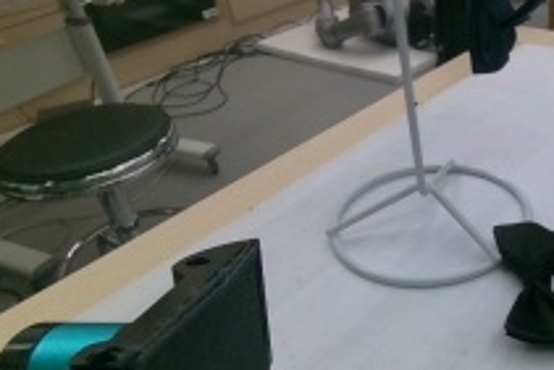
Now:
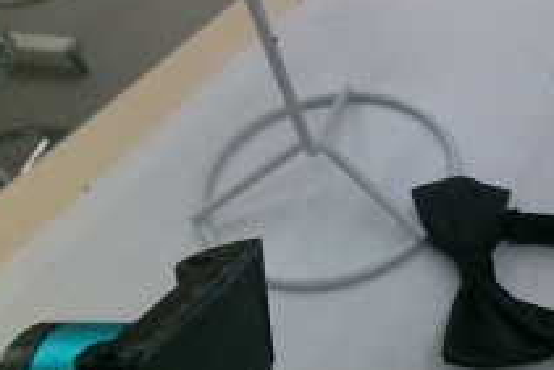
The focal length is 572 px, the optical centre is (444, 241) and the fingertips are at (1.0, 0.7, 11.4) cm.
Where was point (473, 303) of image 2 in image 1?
[531, 299]
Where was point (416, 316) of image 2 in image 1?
[487, 311]
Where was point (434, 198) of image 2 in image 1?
[509, 232]
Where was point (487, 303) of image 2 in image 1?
[542, 300]
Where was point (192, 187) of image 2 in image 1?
[328, 214]
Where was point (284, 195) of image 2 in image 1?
[395, 226]
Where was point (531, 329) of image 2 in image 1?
out of view
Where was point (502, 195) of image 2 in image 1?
out of view
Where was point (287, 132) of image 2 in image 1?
[406, 180]
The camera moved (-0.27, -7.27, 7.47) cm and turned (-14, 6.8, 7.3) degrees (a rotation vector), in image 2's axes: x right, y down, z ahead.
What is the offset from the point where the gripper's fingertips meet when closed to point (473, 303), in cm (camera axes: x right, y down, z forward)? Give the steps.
Match in image 1: (531, 299)
Lens distortion: small
With the camera's turn undone = (531, 299) rotated by (14, -6.8, -7.3) degrees = (460, 152)
Shift in y = 152 - 303 = -151 px
Pixels from centre = 152 - 241 = -89 px
Depth = (focal length * move down - pixels from centre * move ahead) / shift = (572 * (-7.27) - (-89) * 7.47) / (-151) = (-4158.44 - (-664.83)) / (-151) = -3493.61 / (-151) = 23.1 cm
Right of the camera = (x - centre x) * depth / focal length = (473 - 444) * 23.1 / 572 = 1.2 cm
Down from the camera = (y - centre y) * depth / focal length = (303 - 241) * 23.1 / 572 = 2.5 cm
From the fingertips = (right, down, depth) - fingertips = (1.2, 2.5, 23.1) - (1.0, 0.7, 11.4) = (0.2, 1.8, 11.7) cm
Is that point where the fingertips would close? no
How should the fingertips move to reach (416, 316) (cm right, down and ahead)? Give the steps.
Match in image 1: (487, 311)
Lens distortion: small
With the camera's turn undone = (487, 311) rotated by (14, -6.8, -7.3) degrees = (418, 169)
Shift in y = 169 - 316 = -147 px
Pixels from centre = 169 - 241 = -72 px
Depth = (focal length * move down - pixels from centre * move ahead) / shift = (572 * (-7.27) - (-72) * 7.47) / (-147) = (-4158.44 - (-537.84)) / (-147) = -3620.6 / (-147) = 24.6 cm
Right of the camera = (x - centre x) * depth / focal length = (416 - 444) * 24.6 / 572 = -1.2 cm
Down from the camera = (y - centre y) * depth / focal length = (316 - 241) * 24.6 / 572 = 3.2 cm
From the fingertips = (right, down, depth) - fingertips = (-1.2, 3.2, 24.6) - (1.0, 0.7, 11.4) = (-2.2, 2.5, 13.2) cm
Is that point where the fingertips would close? no
